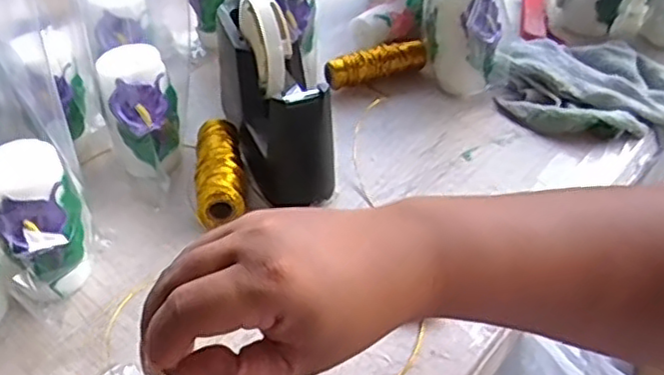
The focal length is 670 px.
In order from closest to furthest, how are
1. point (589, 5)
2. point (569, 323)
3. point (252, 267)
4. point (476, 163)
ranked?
1. point (252, 267)
2. point (569, 323)
3. point (476, 163)
4. point (589, 5)

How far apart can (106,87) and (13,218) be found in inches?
5.76

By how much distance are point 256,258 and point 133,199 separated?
0.331m

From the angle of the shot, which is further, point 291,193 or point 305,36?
point 305,36

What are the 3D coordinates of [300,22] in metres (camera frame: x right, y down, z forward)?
(-0.032, -0.159, 0.635)

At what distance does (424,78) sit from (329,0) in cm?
18.8

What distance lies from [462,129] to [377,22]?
0.522 feet

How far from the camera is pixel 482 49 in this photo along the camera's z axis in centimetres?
60.3

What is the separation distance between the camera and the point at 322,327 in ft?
0.843

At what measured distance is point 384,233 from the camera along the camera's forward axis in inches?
11.17

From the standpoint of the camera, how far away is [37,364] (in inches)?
16.82

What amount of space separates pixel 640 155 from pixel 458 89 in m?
0.162

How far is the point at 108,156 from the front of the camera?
587 mm

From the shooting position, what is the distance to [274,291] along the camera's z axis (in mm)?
244

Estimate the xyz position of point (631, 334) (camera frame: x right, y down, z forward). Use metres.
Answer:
(0.140, 0.069, 0.339)

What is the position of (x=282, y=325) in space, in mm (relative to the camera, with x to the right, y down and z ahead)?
(-20, 52, 253)

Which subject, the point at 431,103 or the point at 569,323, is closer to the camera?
the point at 569,323

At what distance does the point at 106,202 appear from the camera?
0.548m

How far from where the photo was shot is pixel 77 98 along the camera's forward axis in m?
0.544

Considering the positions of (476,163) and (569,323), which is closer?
(569,323)

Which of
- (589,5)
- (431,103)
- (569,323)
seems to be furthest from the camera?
(589,5)

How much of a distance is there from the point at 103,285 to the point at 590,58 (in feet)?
1.581

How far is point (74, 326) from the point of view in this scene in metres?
0.449
